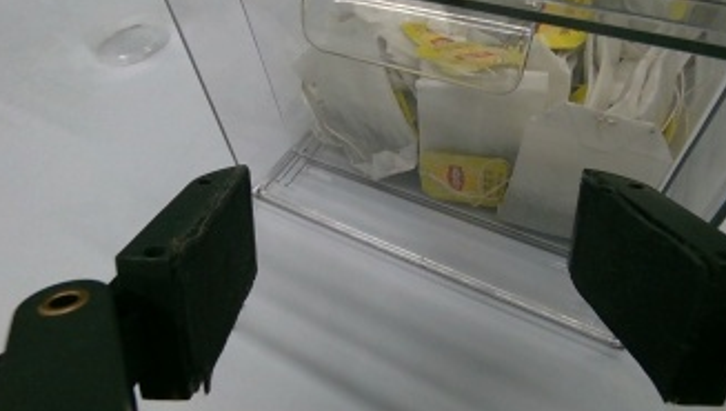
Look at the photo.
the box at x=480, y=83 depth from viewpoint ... 5.5 inches.
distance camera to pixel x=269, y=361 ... 6.6 inches.
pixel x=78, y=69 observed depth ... 11.8 inches.
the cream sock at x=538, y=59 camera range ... Cream sock not visible.
